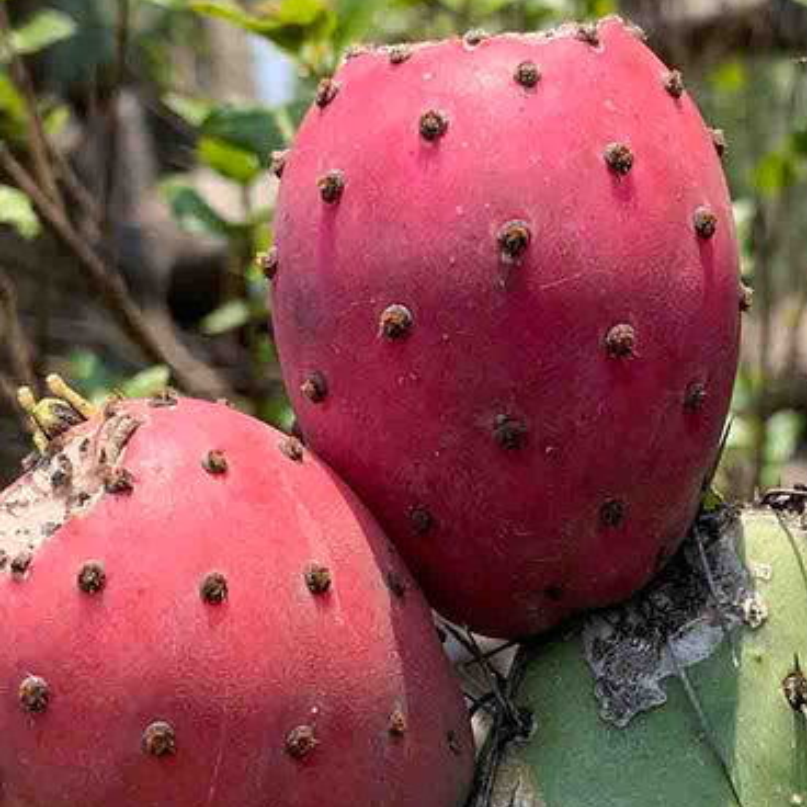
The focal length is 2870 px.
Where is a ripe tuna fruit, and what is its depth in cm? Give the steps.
Location: (512, 310)
Edges: (476, 33), (547, 626)
Span in the image = √((547 − 476)² + (626 − 33)²) = 597 px
Actual span ≈ 8.2 cm
Depth = focal length × actual span ÷ span in the image = 2870 × 8.2 ÷ 597 = 39.4 cm
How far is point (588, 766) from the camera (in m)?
0.408
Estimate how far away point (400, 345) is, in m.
0.390
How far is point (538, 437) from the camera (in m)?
0.394
